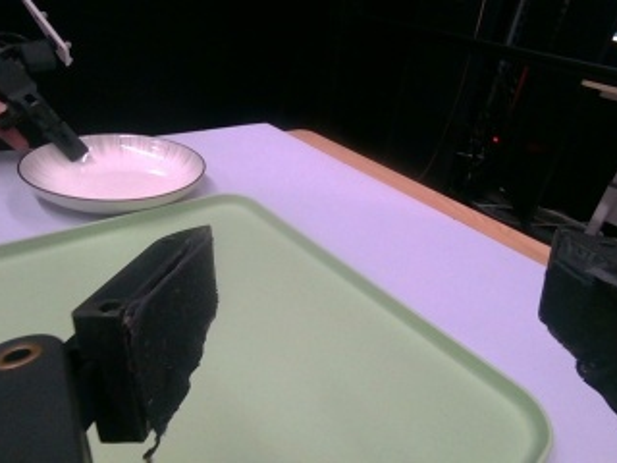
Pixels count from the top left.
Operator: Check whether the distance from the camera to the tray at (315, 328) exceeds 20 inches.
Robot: nope
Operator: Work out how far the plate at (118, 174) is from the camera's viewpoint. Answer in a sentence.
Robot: The camera is separated from the plate at (118, 174) by 20.3 inches.
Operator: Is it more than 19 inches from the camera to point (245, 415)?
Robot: nope
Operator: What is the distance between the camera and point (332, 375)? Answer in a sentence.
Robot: The distance from the camera to point (332, 375) is 11.4 inches.
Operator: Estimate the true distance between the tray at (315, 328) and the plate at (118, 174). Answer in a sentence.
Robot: Measured point to point, the tray at (315, 328) and the plate at (118, 174) are 13.1 inches apart.
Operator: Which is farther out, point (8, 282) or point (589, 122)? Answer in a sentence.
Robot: Out of point (8, 282) and point (589, 122), the one further from the camera is point (589, 122).
